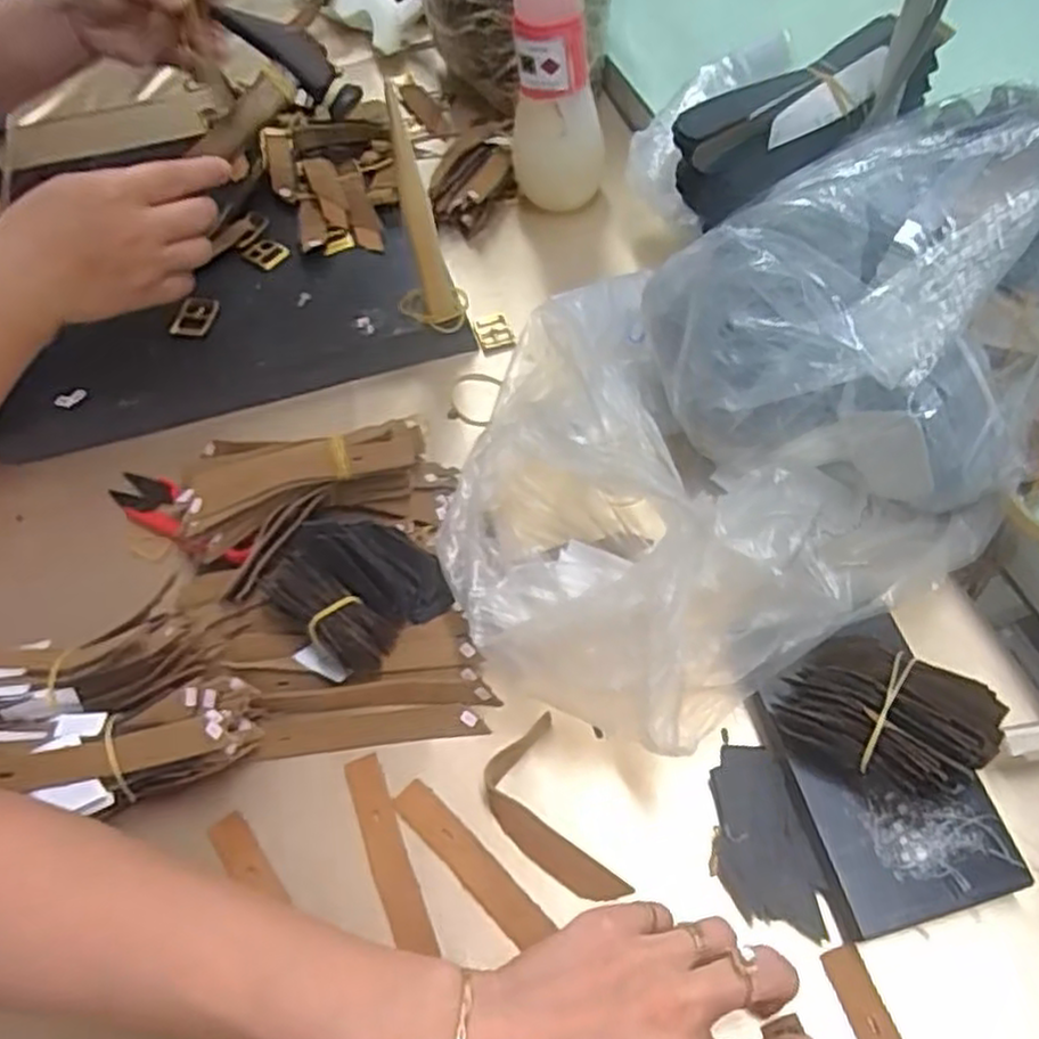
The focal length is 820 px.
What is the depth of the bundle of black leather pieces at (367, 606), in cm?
43.2
